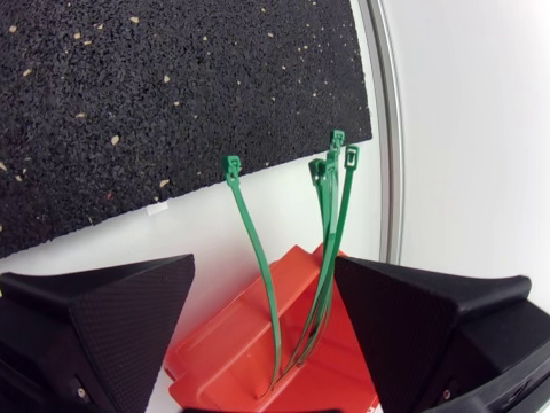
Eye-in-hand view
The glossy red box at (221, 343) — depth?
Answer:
Its depth is about 4.8 in.
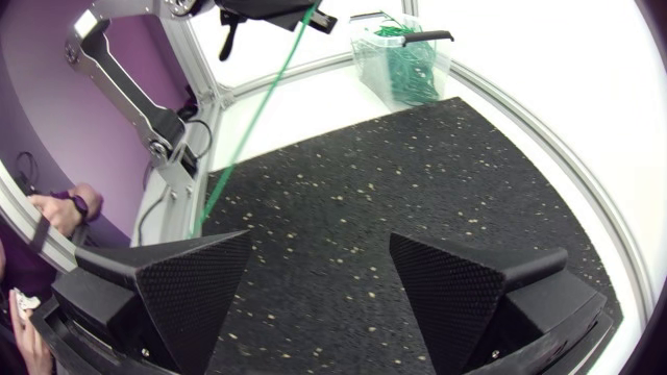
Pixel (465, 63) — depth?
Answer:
Its depth is about 21.2 in.
